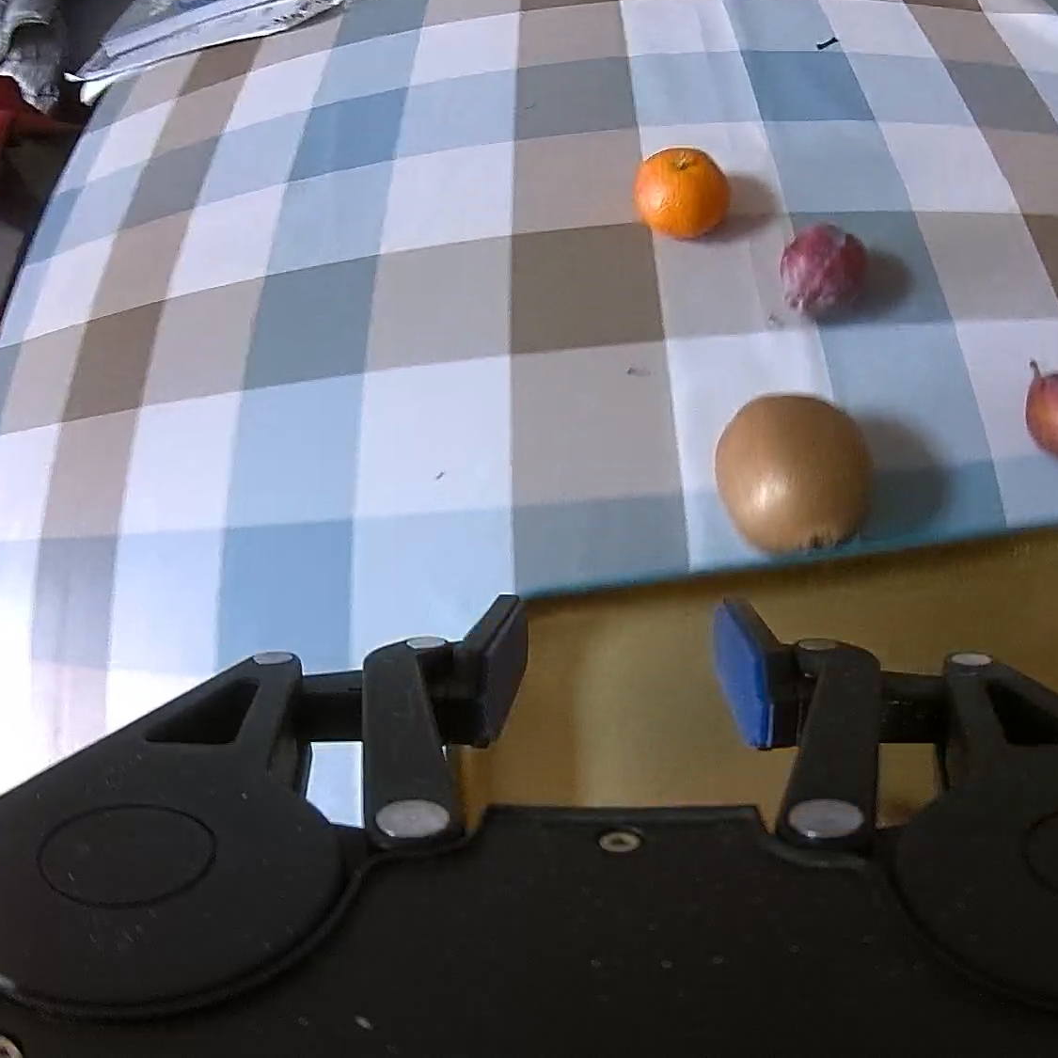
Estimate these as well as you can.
[request] Cutting away the image from the top down, is the orange near [682, 194] gone before the kiwi?
[reply] yes
[request] If the photo is trimmed a little at a time from the bottom, which of the kiwi or the orange near [682, 194] gets cut off first?
[reply] the kiwi
